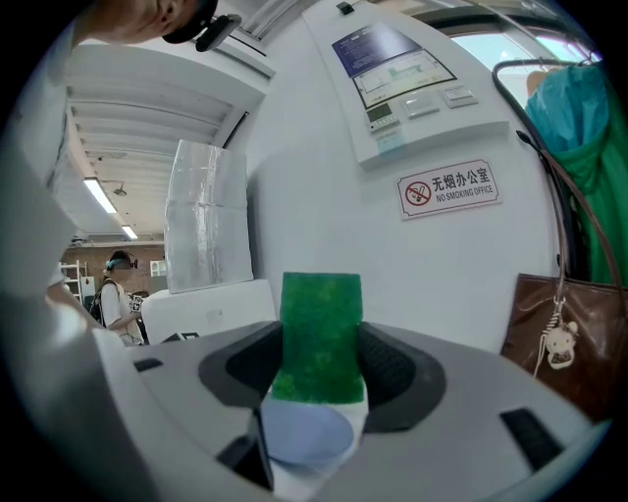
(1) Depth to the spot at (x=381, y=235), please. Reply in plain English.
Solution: Its depth is about 39.1 centimetres.
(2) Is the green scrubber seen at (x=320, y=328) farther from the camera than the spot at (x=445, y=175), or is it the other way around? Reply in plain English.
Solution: I'd go with the spot at (x=445, y=175).
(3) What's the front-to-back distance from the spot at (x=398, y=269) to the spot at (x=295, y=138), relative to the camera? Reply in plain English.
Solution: By about 23.3 centimetres.
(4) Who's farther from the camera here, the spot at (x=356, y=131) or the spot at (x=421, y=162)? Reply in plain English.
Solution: The spot at (x=356, y=131) is more distant.
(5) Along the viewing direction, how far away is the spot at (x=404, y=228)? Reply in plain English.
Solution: Around 35.3 centimetres.
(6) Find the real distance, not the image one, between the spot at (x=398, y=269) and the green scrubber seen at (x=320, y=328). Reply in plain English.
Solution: Just about 33.3 centimetres.
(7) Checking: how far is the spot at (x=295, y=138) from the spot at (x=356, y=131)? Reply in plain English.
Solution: It comes to 35.3 centimetres.
